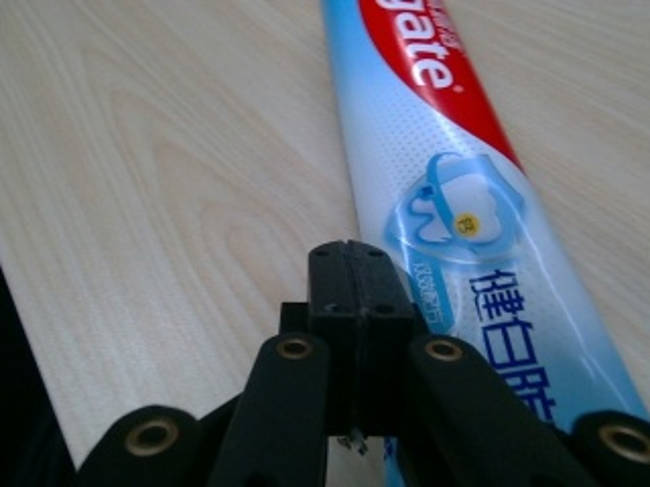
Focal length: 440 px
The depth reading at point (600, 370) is 3.5 inches.
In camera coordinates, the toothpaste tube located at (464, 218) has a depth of 4.5 inches.
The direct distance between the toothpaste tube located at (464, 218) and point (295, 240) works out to 2.0 inches.
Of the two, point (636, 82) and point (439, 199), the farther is point (636, 82).
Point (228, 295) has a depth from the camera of 5.2 inches.
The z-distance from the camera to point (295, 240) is 5.4 inches.
